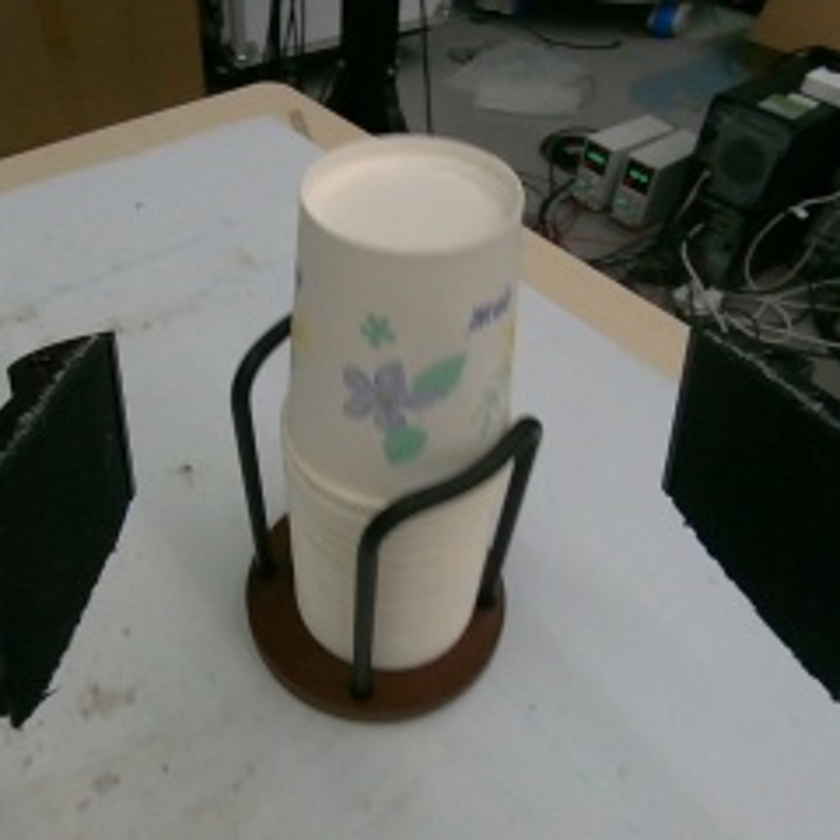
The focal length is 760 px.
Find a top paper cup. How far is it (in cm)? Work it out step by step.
Pixel: (407, 201)
Opposite edges: (391, 493), (417, 137)
Size in the image = √((417 - 391)² + (493 - 137)²) = 357 px
True size ≈ 9.5 cm
Depth = focal length · true size / size in the image = 760 · 9.5 / 357 = 20.2 cm
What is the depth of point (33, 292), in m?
0.465
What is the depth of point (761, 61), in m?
2.406
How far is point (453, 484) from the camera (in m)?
0.203
